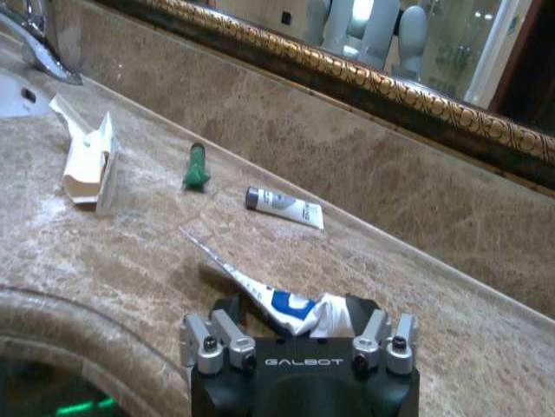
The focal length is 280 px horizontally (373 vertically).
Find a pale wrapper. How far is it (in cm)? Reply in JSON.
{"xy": [85, 160], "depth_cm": 30.1}
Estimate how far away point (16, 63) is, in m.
0.594
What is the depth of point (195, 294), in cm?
22.7
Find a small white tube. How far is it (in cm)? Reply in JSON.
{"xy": [284, 208], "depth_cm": 38.9}
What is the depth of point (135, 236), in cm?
26.0
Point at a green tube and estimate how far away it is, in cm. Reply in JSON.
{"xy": [197, 168], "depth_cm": 37.8}
